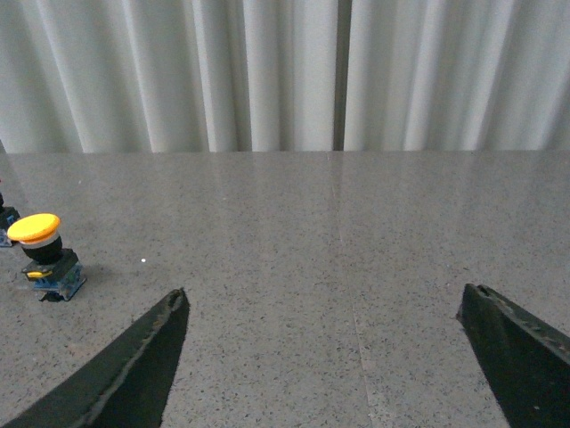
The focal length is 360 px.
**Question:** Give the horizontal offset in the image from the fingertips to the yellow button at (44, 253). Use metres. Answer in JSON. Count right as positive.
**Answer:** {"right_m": -0.219}

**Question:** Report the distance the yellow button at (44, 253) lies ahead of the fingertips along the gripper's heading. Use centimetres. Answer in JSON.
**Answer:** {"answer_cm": 17.4}

